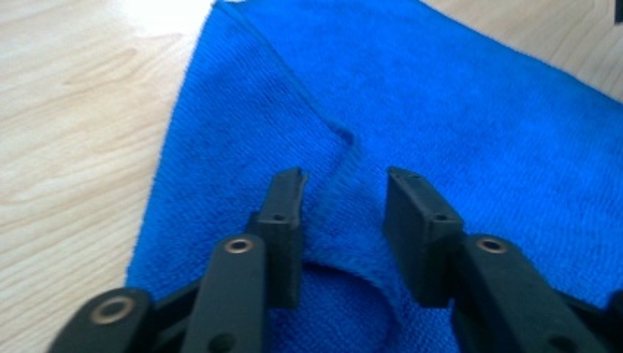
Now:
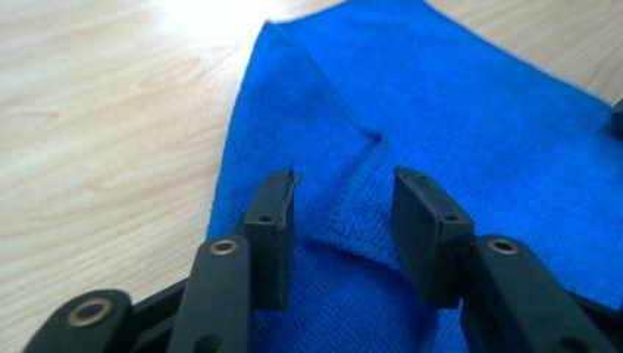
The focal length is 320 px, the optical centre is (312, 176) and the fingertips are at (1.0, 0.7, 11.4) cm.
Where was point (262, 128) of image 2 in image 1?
[214, 123]
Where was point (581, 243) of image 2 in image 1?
[542, 223]
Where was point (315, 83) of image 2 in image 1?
[275, 71]
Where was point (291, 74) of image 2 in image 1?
[248, 61]
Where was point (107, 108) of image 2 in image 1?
[27, 110]
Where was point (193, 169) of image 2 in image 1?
[124, 172]
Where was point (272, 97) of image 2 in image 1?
[227, 88]
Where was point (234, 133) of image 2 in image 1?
[180, 129]
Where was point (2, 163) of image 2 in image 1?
out of view
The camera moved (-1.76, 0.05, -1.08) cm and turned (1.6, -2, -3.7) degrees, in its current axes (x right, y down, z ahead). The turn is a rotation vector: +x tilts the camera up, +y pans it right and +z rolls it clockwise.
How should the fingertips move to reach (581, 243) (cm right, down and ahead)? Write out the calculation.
In image 1: (542, 223)
Lens distortion: small
With the camera's turn undone = (542, 223) rotated by (-1.6, 2, 3.7) degrees = (557, 249)
Shift in x = 557 - 581 = -24 px
Pixels from centre = 557 - 312 = 245 px
Depth = (focal length * move right - pixels from centre * move ahead) / shift = (320 * (-1.76) - 245 * (-1.08)) / (-24) = (-563.2 - (-264.6)) / (-24) = -298.6 / (-24) = 12.4 cm
Right of the camera = (x - centre x) * depth / focal length = (581 - 312) * 12.4 / 320 = 10.4 cm
Down from the camera = (y - centre y) * depth / focal length = (243 - 176) * 12.4 / 320 = 2.6 cm
Offset = (right, down, depth) - fingertips = (10.4, 2.6, 12.4) - (1.0, 0.7, 11.4) = (9.4, 1.9, 1.0) cm
If I closed now, would that point be between the fingertips? no
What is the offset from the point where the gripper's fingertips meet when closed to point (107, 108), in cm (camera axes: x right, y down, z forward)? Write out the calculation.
In image 1: (27, 110)
Lens distortion: small
With the camera's turn undone = (27, 110) rotated by (-1.6, 2, 3.7) degrees = (52, 104)
Shift in x = 52 - 107 = -55 px
Pixels from centre = 52 - 312 = -260 px
Depth = (focal length * move right - pixels from centre * move ahead) / shift = (320 * (-1.76) - (-260) * (-1.08)) / (-55) = (-563.2 - 280.8) / (-55) = -844 / (-55) = 15.3 cm
Right of the camera = (x - centre x) * depth / focal length = (107 - 312) * 15.3 / 320 = -9.8 cm
Down from the camera = (y - centre y) * depth / focal length = (108 - 176) * 15.3 / 320 = -3.3 cm
Offset = (right, down, depth) - fingertips = (-9.8, -3.3, 15.3) - (1.0, 0.7, 11.4) = (-10.8, -4.0, 3.9) cm
If I closed now, would that point be between the fingertips? no
